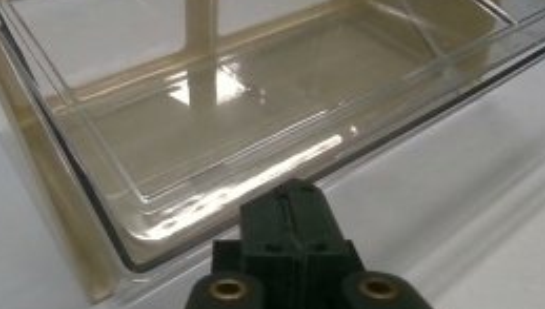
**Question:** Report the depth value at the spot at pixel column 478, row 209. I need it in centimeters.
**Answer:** Maybe 23.4 centimeters.

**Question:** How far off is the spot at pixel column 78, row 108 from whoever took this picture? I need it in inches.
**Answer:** Estimated at 10.0 inches.

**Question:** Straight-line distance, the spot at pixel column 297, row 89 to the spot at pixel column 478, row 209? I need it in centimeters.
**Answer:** 12.2 centimeters

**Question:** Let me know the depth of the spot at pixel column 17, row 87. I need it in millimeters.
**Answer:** Maybe 119 millimeters.

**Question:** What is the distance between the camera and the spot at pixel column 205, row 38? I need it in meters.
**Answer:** The spot at pixel column 205, row 38 sits about 0.297 meters away.

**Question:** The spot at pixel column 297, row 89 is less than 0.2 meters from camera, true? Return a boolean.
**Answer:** False

